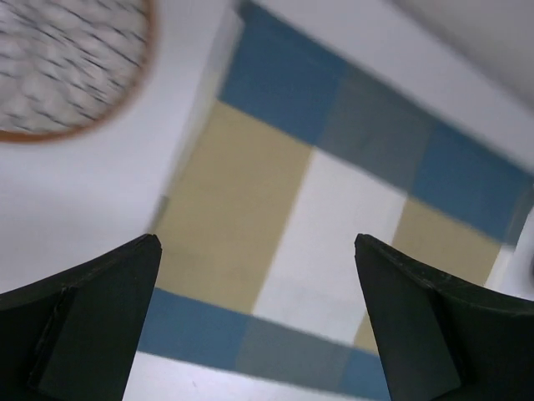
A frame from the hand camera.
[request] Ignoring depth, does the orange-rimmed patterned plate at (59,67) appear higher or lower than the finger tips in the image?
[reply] Higher.
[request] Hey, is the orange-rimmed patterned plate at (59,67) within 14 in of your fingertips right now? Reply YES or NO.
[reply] YES.
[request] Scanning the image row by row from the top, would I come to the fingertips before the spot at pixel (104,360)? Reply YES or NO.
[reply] YES.
